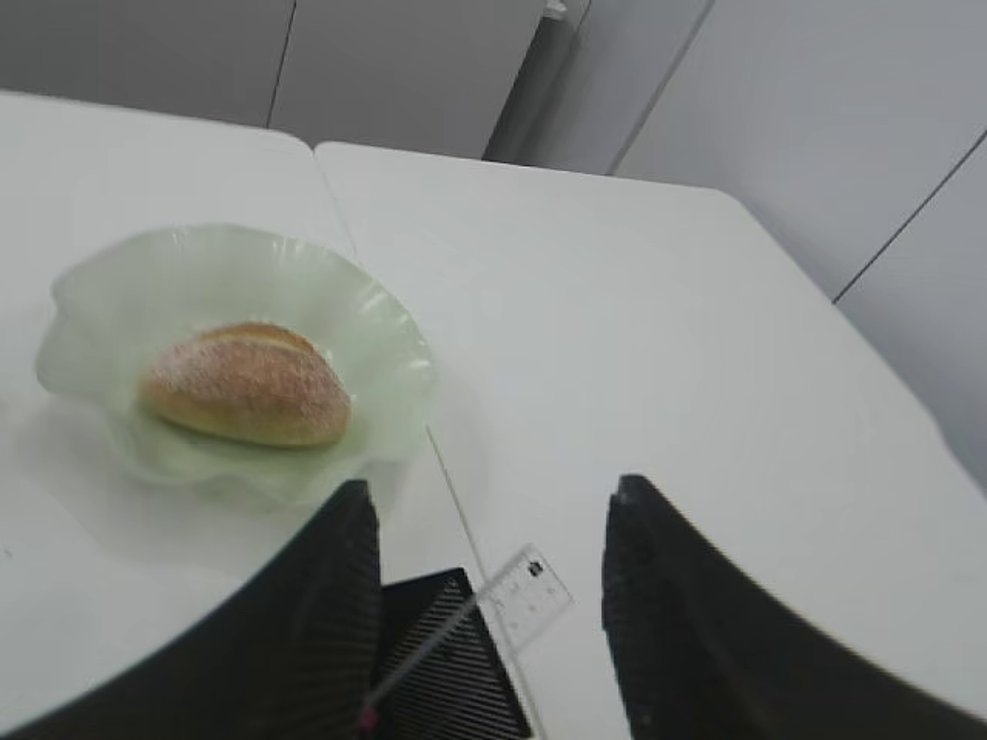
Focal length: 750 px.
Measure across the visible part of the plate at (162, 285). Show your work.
Physical size: about 20.8 cm
Edge pixels: (52, 321), (428, 407)
Size in the image = sqrt((428 - 52)^2 + (407 - 321)^2) = 386 px
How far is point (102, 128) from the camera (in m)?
0.63
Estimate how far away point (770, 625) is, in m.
0.08
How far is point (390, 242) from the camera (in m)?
0.67
